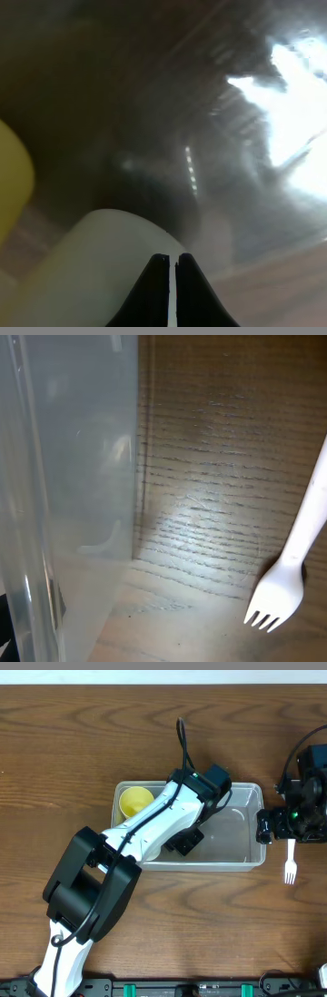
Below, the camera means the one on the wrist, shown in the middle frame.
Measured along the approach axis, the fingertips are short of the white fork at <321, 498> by 6 cm.
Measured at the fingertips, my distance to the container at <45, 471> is 12 cm.
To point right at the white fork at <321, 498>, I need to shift 6 cm to the right and 1 cm up.
